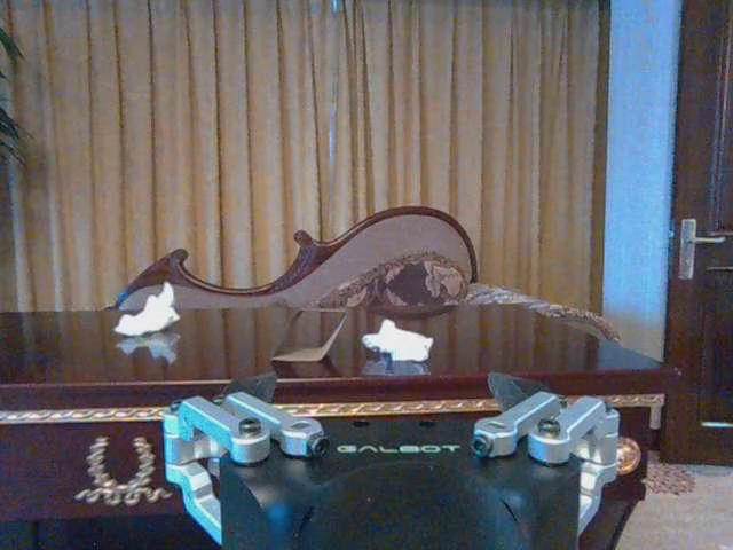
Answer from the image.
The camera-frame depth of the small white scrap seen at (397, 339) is 0.5 meters.
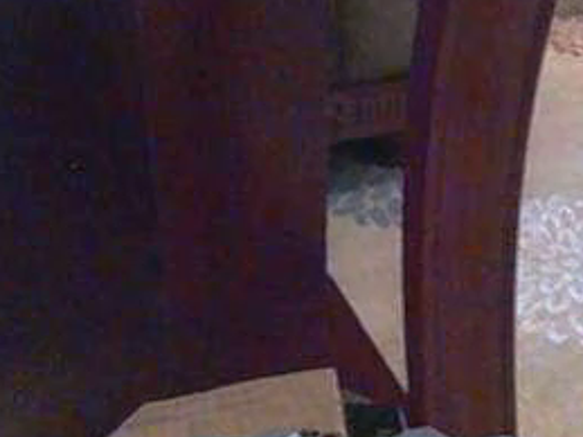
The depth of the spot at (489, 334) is 0.6 meters.
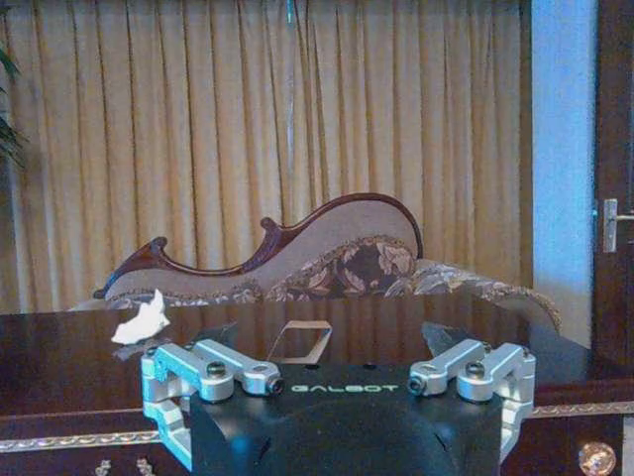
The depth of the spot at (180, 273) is 2.0 meters.
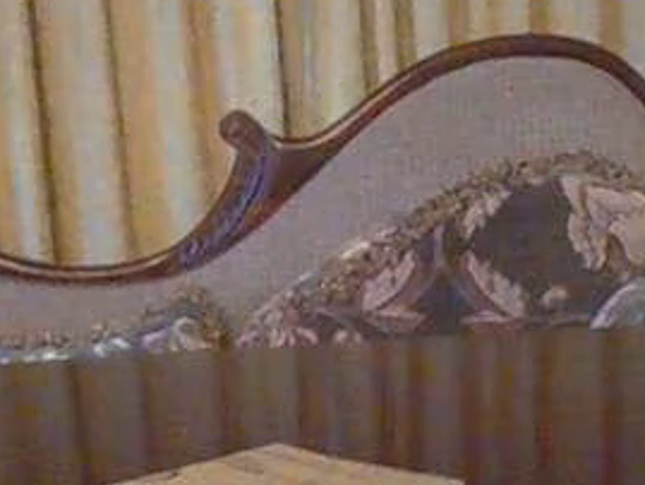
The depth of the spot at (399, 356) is 0.5 meters.
